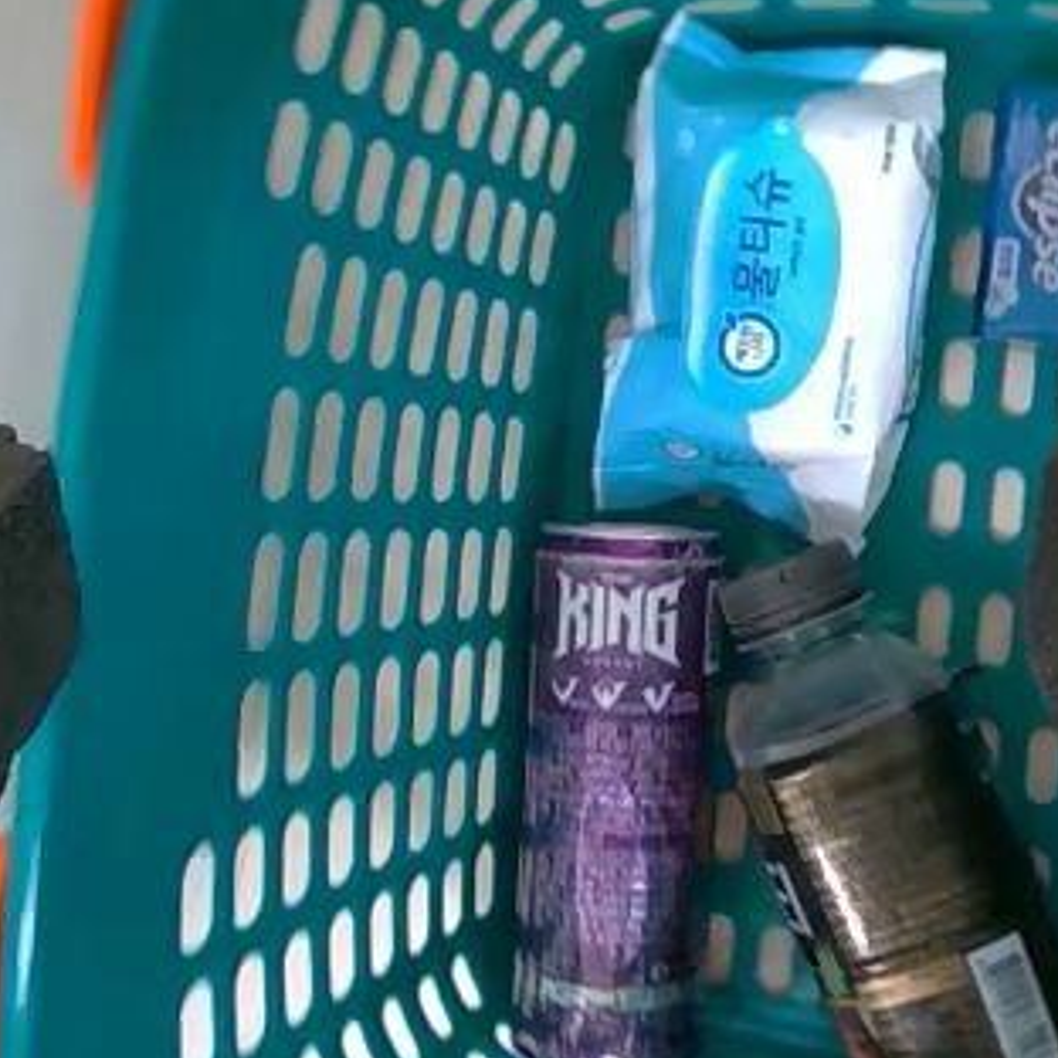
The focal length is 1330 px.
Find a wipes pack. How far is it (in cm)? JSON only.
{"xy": [774, 276], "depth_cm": 37.5}
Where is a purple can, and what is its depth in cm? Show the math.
Pixel: (618, 805)
Edge pixels: (524, 801), (704, 810)
Apparent size = √((704 - 524)² + (810 - 801)²) = 180 px
Actual size ≈ 5.1 cm
Depth = focal length × actual size / apparent size = 1330 × 5.1 / 180 = 37.7 cm
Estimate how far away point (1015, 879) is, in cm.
33.6
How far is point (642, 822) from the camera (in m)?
0.364
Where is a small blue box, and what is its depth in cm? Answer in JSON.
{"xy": [1052, 215], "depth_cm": 38.3}
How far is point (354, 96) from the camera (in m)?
0.316
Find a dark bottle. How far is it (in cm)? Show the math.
Pixel: (924, 907)
Edge pixels: (787, 921), (1009, 827)
Apparent size = √((1009 - 787)² + (921 - 827)²) = 241 px
Actual size ≈ 6.3 cm
Depth = focal length × actual size / apparent size = 1330 × 6.3 / 241 = 34.8 cm
